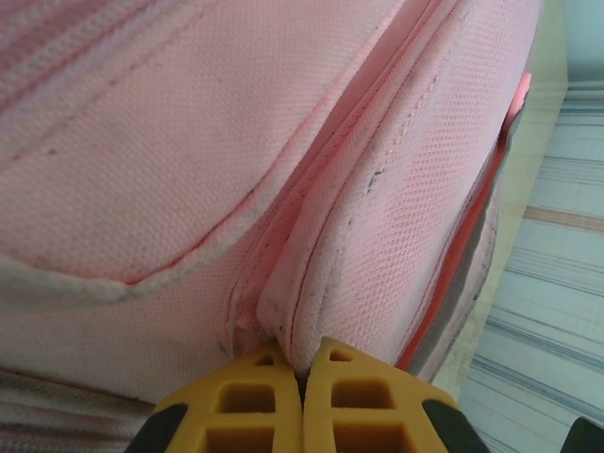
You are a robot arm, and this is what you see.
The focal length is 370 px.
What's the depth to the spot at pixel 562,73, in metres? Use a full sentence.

Along the camera's viewing axis, the spot at pixel 562,73 is 0.637 m out.

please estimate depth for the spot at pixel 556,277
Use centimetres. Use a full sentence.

The camera is separated from the spot at pixel 556,277 by 63.7 cm.

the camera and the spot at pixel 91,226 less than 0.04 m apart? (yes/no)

No

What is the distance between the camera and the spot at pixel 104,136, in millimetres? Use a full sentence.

Seen from the camera, the spot at pixel 104,136 lies at a depth of 72 mm.

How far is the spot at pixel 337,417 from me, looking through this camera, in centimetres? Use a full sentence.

The range from the camera to the spot at pixel 337,417 is 6.0 cm.

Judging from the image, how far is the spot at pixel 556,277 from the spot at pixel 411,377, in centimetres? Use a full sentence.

The real-world distance between the spot at pixel 556,277 and the spot at pixel 411,377 is approximately 71.1 cm.

